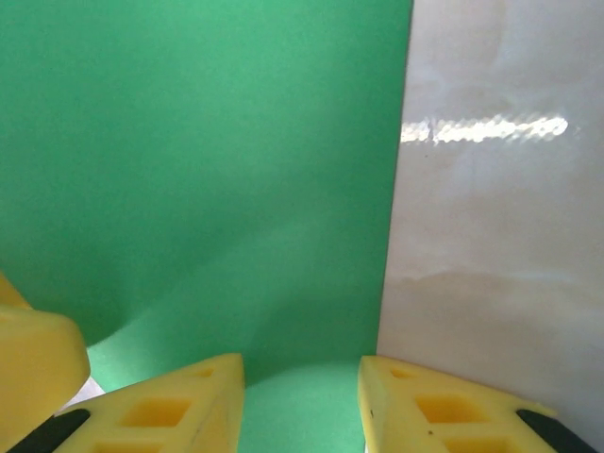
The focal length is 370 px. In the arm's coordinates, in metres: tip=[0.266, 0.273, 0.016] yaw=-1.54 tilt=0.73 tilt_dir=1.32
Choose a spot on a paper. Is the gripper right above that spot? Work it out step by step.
Paper: at (208, 170)
Going straight down, the gripper lands at: (310, 366)
Gap right in the image ≈ -0.018 m
Gap up in the image ≈ 0.050 m
Image right, in the arm's axes = (cos(yaw), sin(yaw)) = (cos(-1.54), sin(-1.54)) = (0.031, -1.000)
Image up, in the arm's axes = (-sin(yaw), cos(yaw)) = (1.000, 0.031)
Move = gap right × image right + gap up × image up = -0.018 × (0.031, -1.000) + 0.050 × (1.000, 0.031) = (0.049, 0.020) m
Target = tip + move = (0.266, 0.273) + (0.049, 0.020) = (0.315, 0.293) m
Length of the move = √(0.049² + 0.020²) = 0.053 m
Lined up (within 0.02 m)? 0.053 ≥ 0.02, so no
